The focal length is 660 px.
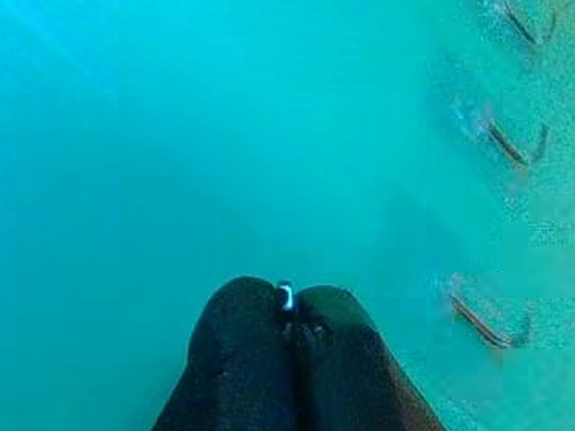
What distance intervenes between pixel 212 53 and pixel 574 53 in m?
0.227

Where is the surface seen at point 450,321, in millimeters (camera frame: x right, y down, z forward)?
(45, 29, 182)

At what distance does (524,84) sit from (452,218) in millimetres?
103

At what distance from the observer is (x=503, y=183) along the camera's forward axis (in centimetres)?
23.3

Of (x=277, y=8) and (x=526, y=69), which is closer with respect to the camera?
(x=277, y=8)

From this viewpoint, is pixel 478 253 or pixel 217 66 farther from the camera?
pixel 478 253

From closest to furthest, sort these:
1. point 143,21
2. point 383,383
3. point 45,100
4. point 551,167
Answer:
point 383,383
point 45,100
point 143,21
point 551,167

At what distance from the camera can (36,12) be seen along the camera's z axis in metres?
0.139

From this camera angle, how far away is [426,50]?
0.781 feet

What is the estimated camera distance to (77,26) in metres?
0.145

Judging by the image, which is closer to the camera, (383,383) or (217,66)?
(383,383)

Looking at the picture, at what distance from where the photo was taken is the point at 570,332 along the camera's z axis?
22.1 centimetres

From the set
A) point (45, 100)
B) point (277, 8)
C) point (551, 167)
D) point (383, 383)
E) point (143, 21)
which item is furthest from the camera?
point (551, 167)

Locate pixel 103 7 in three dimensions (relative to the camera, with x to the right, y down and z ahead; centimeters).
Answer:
(-4.3, -4.8, 15.2)

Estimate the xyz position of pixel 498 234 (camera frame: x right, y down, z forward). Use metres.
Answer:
(0.068, 0.007, 0.217)

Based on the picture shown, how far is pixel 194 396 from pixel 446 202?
15.1 cm

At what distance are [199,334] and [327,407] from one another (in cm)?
2.3

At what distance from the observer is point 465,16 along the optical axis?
269 mm

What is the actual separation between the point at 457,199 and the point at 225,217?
0.303 feet

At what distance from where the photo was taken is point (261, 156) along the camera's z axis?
6.41 inches

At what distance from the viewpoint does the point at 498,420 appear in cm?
17.9

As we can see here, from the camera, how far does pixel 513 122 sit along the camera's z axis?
257 mm

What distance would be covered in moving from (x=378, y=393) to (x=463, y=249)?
0.463ft
